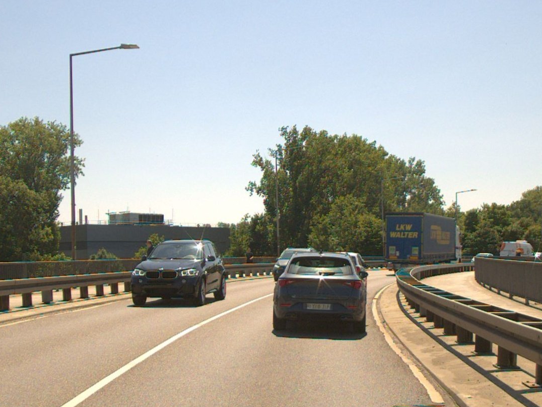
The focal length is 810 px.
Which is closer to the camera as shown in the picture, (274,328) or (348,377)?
(348,377)

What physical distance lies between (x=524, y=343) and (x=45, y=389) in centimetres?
490

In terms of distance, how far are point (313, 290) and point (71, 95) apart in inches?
764

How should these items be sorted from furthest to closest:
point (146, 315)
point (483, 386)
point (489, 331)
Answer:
1. point (146, 315)
2. point (489, 331)
3. point (483, 386)

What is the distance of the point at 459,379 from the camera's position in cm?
914

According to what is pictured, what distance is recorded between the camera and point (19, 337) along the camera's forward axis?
539 inches

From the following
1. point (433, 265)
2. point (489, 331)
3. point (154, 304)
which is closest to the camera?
point (489, 331)

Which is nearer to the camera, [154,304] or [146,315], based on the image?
[146,315]

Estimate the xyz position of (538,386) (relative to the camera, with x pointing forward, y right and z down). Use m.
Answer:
(8.19, 2.70, 1.75)

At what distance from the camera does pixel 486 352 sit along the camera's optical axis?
10.8m

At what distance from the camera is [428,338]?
13.3m

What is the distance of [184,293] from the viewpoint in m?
21.9

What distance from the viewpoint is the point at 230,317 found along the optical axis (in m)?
18.4

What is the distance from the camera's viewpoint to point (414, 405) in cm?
805

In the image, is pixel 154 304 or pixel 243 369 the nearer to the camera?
pixel 243 369

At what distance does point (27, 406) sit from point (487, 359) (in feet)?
19.1

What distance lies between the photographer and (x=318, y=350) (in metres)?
12.4

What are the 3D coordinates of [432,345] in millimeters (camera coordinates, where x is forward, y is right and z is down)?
(12408, 2474, 2066)

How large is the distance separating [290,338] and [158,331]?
2.66 m

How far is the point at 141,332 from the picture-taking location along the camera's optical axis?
14783 mm

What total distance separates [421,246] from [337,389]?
45524 millimetres

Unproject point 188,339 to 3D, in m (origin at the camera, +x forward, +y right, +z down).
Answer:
(13.46, -1.38, 2.16)

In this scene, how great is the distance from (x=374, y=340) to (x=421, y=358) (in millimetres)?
2894
